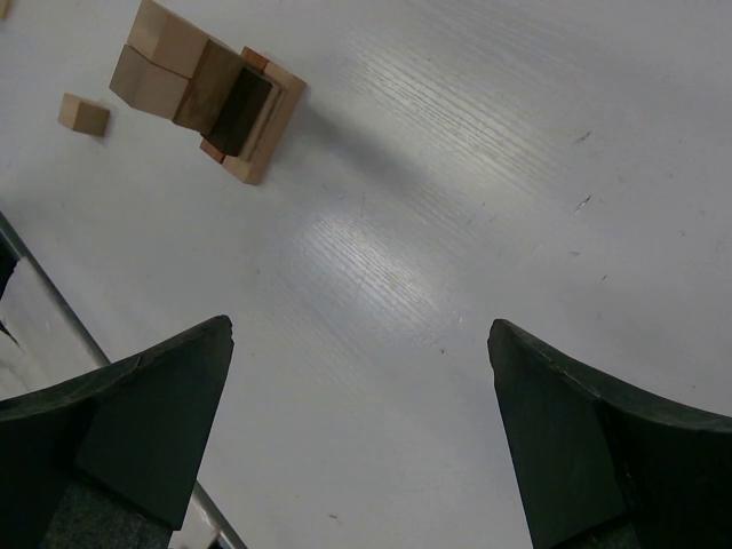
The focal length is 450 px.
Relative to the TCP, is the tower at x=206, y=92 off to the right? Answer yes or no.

No.

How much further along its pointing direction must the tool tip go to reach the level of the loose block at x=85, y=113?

It's 31 cm.

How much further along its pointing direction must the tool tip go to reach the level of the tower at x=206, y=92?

Around 20 cm forward.

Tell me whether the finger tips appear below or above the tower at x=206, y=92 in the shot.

In the shot, the finger tips are below the tower at x=206, y=92.

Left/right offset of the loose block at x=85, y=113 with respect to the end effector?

It's 28 cm to the left.

